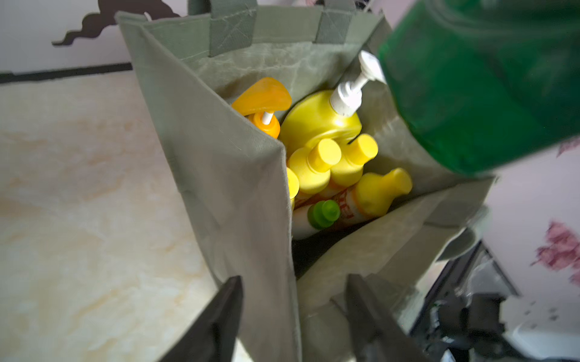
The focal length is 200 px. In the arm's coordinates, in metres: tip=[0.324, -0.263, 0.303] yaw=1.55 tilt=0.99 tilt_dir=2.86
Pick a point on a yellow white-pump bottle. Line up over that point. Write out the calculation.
Yellow white-pump bottle: pixel (317, 122)
Where the gripper would land: (229, 285)
Offset right in the picture ≈ 0.064 m
Offset up in the picture ≈ 0.173 m
Picture right, in the arm's axes = (cos(yaw), sin(yaw)) = (cos(1.55), sin(1.55)) = (0.021, 1.000)
Picture up, in the arm's axes = (-sin(yaw), cos(yaw)) = (-1.000, 0.021)
Move = offset right · picture right + offset up · picture up = 0.064 · (0.021, 1.000) + 0.173 · (-1.000, 0.021) = (-0.172, 0.068) m
Goal = tip + move = (0.324, -0.263) + (-0.172, 0.068) = (0.152, -0.195) m
Distance to move = √((-0.172)² + 0.068²) = 0.185 m
Lined up before moving (within 0.02 m)? 0.185 ≥ 0.02, so no
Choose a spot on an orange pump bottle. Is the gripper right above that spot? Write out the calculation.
Orange pump bottle: pixel (263, 96)
Where the gripper would land: (229, 285)
Offset right in the picture ≈ -0.017 m, ignoring height (the point only appears right of the landing spot because of the viewpoint)
Offset up in the picture ≈ 0.131 m
Picture right, in the arm's axes = (cos(yaw), sin(yaw)) = (cos(1.55), sin(1.55)) = (0.021, 1.000)
Picture up, in the arm's axes = (-sin(yaw), cos(yaw)) = (-1.000, 0.021)
Move = offset right · picture right + offset up · picture up = -0.017 · (0.021, 1.000) + 0.131 · (-1.000, 0.021) = (-0.131, -0.014) m
Goal = tip + move = (0.324, -0.263) + (-0.131, -0.014) = (0.193, -0.277) m
Distance to move = √((-0.131)² + (-0.014)²) = 0.132 m
Lined up (within 0.02 m)? 0.132 ≥ 0.02, so no
